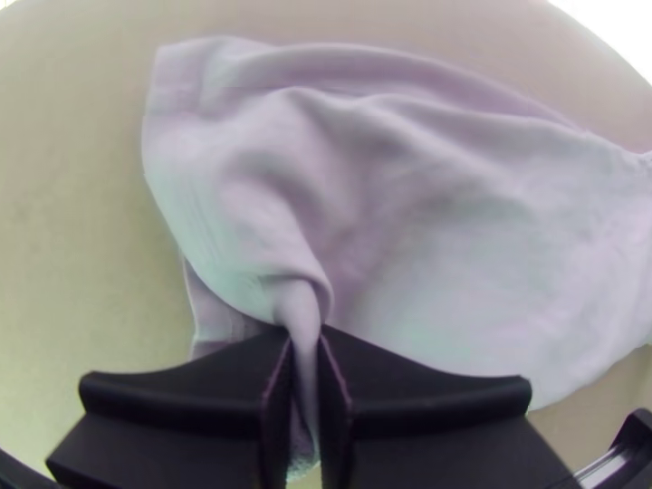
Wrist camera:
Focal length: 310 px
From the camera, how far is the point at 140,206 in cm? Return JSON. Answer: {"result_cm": 11.3}
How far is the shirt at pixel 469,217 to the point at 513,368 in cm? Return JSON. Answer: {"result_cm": 8.4}
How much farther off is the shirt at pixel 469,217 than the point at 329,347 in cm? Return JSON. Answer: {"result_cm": 5.4}
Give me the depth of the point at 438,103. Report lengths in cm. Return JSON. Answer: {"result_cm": 12.8}
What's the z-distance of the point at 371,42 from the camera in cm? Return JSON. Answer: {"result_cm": 13.3}
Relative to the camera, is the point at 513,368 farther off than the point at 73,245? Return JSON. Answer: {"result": true}
